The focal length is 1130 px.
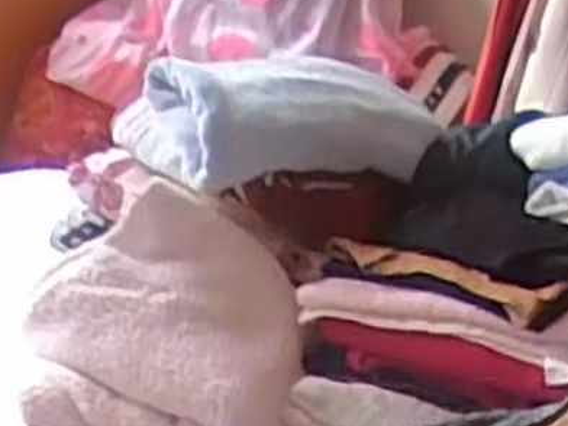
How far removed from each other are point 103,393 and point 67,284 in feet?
0.400

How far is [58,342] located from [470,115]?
3.591ft

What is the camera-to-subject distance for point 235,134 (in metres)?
1.073

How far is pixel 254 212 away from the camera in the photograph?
1.111 meters

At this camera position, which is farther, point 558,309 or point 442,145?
point 442,145

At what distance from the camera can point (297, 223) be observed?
1.113 metres

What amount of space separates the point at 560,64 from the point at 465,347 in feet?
3.524

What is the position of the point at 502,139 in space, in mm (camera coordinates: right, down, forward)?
(208, -69, 1112)

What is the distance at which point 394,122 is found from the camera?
1161 millimetres

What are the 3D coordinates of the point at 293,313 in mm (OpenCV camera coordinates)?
(8, 91, 1017)

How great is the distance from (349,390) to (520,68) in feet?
3.335

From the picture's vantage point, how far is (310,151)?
3.611ft

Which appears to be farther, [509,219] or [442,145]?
[442,145]

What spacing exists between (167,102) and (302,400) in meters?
0.398

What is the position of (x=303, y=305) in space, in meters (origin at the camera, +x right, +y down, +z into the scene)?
(0.018, 0.083, 1.023)

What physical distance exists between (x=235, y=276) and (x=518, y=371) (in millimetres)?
281

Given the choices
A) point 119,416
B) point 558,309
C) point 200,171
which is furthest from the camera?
point 200,171

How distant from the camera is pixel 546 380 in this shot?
0.879 metres

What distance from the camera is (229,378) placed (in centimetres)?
95.6

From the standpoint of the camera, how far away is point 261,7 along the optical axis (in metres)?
2.850

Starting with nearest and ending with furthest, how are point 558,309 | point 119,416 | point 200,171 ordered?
point 558,309
point 119,416
point 200,171

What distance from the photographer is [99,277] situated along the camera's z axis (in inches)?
41.38

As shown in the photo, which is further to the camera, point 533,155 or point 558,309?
point 533,155
